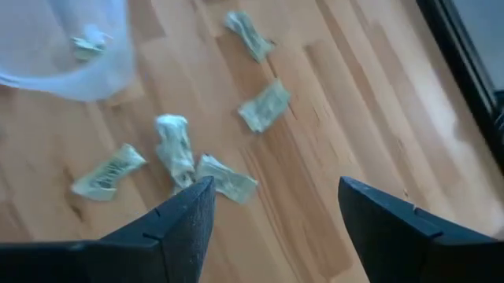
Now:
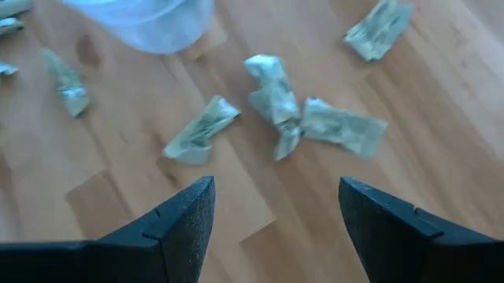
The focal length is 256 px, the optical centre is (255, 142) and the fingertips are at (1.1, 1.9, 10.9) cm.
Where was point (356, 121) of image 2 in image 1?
[236, 178]
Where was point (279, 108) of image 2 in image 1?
[178, 164]
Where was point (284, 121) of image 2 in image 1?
[181, 175]
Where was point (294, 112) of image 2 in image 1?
[189, 167]
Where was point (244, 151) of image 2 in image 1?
[146, 194]
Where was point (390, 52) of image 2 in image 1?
[271, 127]
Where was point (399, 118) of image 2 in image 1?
[269, 179]
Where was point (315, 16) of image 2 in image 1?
[219, 88]
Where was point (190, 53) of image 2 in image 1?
[109, 101]
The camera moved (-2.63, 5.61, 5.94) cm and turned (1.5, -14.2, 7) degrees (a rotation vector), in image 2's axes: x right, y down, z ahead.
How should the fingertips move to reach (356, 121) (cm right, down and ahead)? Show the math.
Same point in image 1: (236, 178)
Lens distortion: small
With the camera's turn undone = (236, 178) rotated by (-1.5, 14.2, -7) degrees = (305, 184)
Parallax in y = 184 - 121 = 63 px
Pixels from centre = 184 - 142 = 42 px
Depth = (focal length × move down - pixels from centre × move ahead) / parallax = (256 × 5.61 - 42 × 5.94) / 63 = (1436.16 - 249.48) / 63 = 1186.68 / 63 = 18.8 cm
Right of the camera = (x - centre x) × depth / focal length = (356 - 255) × 18.8 / 256 = 7.4 cm
Down from the camera = (y - centre y) × depth / focal length = (121 - 142) × 18.8 / 256 = -1.5 cm
Offset = (right, down, depth) - fingertips = (7.4, -1.5, 18.8) - (1.1, 1.9, 10.9) = (6.3, -3.4, 7.9) cm
Between the fingers? no
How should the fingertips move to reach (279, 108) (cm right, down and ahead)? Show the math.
Same point in image 1: (178, 164)
Lens distortion: small
With the camera's turn undone = (178, 164) rotated by (-1.5, 14.2, -7) degrees = (247, 175)
Parallax in y = 175 - 108 = 67 px
Pixels from centre = 175 - 142 = 33 px
Depth = (focal length × move down - pixels from centre × move ahead) / parallax = (256 × 5.61 - 33 × 5.94) / 67 = (1436.16 - 196.02) / 67 = 1240.14 / 67 = 18.5 cm
Right of the camera = (x - centre x) × depth / focal length = (279 - 255) × 18.5 / 256 = 1.7 cm
Down from the camera = (y - centre y) × depth / focal length = (108 - 142) × 18.5 / 256 = -2.5 cm
Offset = (right, down, depth) - fingertips = (1.7, -2.5, 18.5) - (1.1, 1.9, 10.9) = (0.6, -4.4, 7.6) cm
Between the fingers? no
